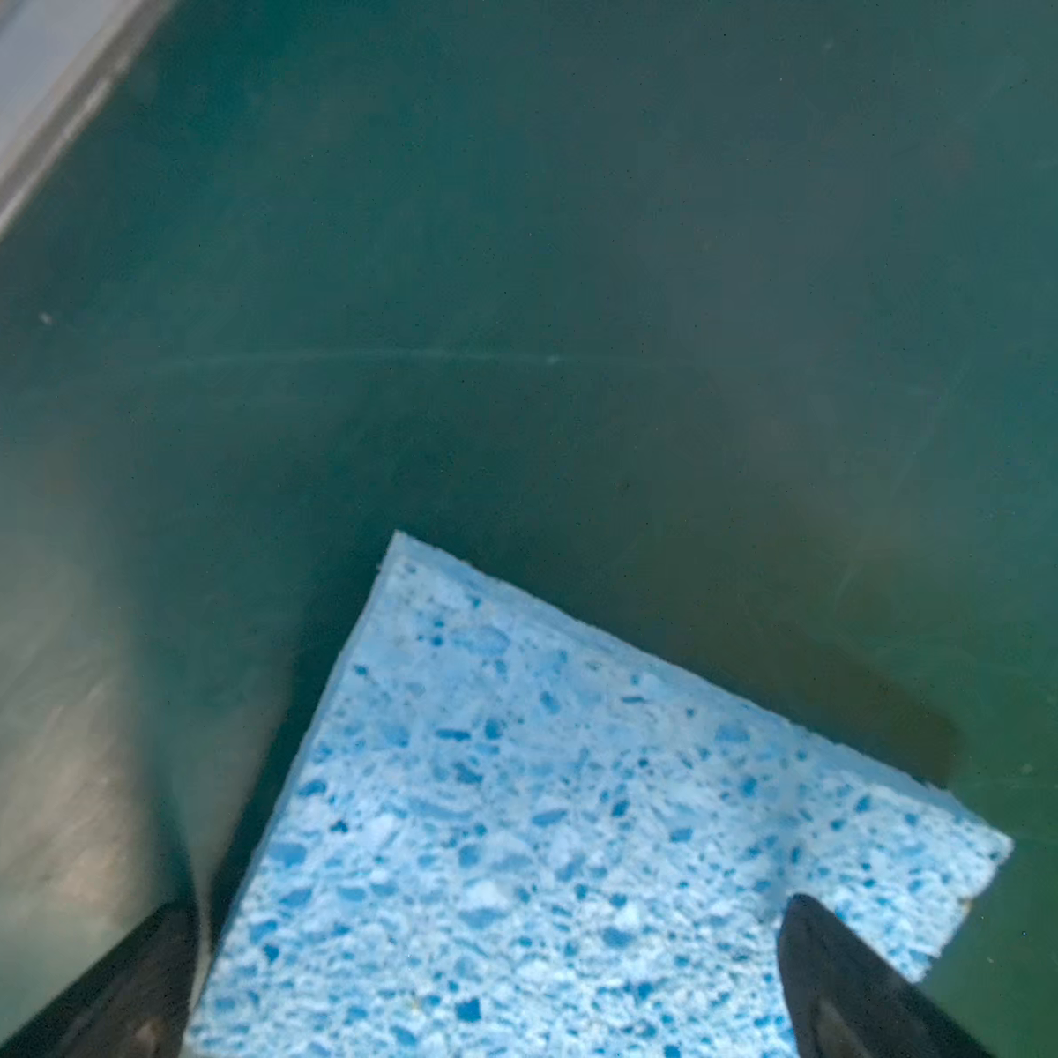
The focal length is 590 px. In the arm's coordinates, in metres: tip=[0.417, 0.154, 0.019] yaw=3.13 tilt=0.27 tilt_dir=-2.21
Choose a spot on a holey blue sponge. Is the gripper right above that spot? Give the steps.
Holey blue sponge: pixel (552, 828)
Where the gripper would land: (476, 924)
Gap right in the image ≈ 0.012 m
Gap up in the image ≈ 0.015 m
Image right, in the arm's axes = (cos(yaw), sin(yaw)) = (cos(3.13), sin(3.13)) = (-1.000, 0.012)
Image up, in the arm's axes = (-sin(yaw), cos(yaw)) = (-0.012, -1.000)
Move = gap right · image right + gap up · image up = 0.012 · (-1.000, 0.012) + 0.015 · (-0.012, -1.000) = (-0.012, -0.015) m
Goal = tip + move = (0.417, 0.154) + (-0.012, -0.015) = (0.405, 0.139) m
Length of the move = √((-0.012)² + (-0.015)²) = 0.019 m
Lined up (within 0.02 m)? 0.019 < 0.02, so yes
